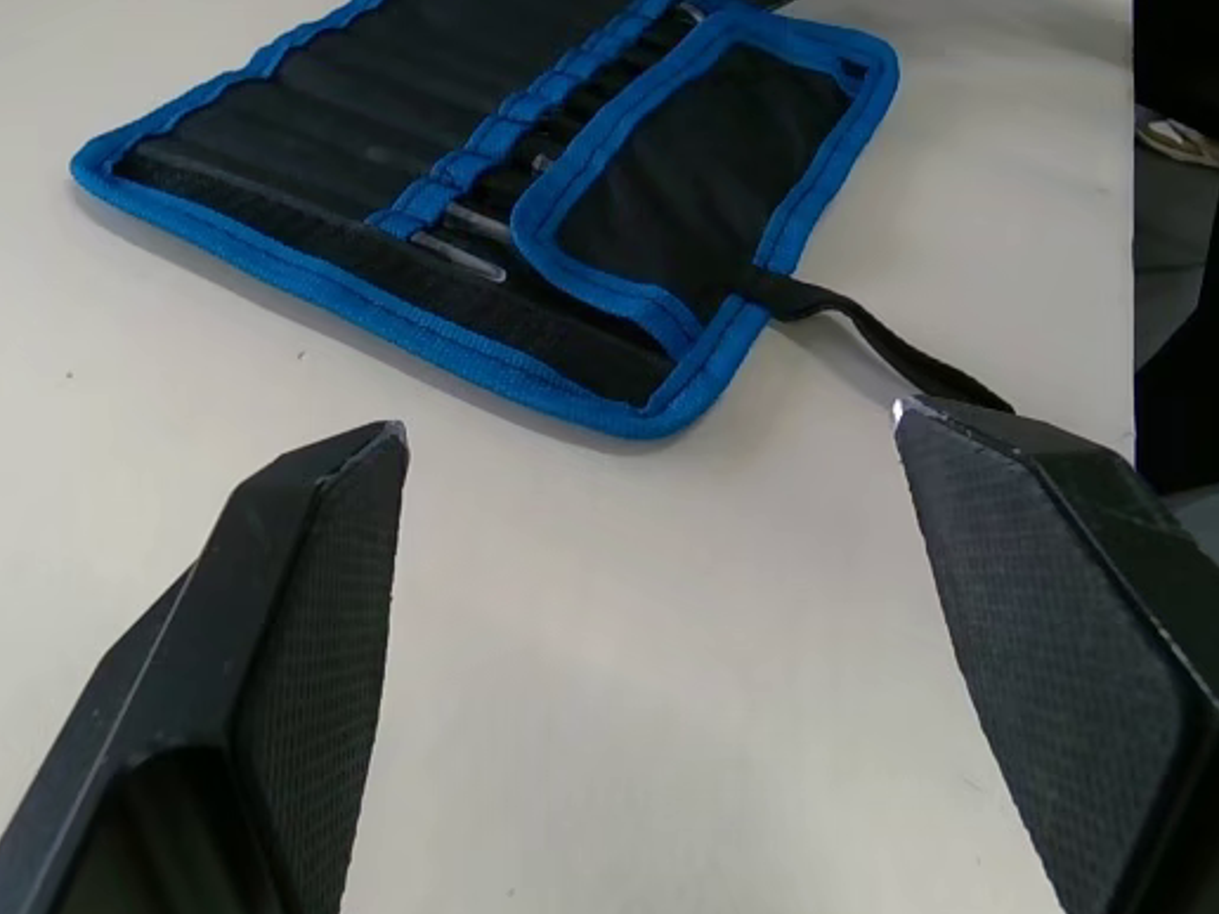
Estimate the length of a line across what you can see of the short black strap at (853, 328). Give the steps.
Real size: about 6.8 cm
Edge pixels: (745, 274), (1009, 406)
Apparent size = sqrt((1009 - 745)^2 + (406 - 274)^2) = 295 px
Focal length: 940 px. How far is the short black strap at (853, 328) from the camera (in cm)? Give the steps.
Distance = focal length * real size / apparent size = 940 * 6.8 / 295 = 21.7 cm
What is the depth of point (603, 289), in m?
0.222
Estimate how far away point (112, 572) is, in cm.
16.6
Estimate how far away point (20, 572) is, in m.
0.164
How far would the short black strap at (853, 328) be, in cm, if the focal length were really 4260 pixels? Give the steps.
Distance = focal length * real size / apparent size = 4260 * 6.8 / 295 = 98.2 cm
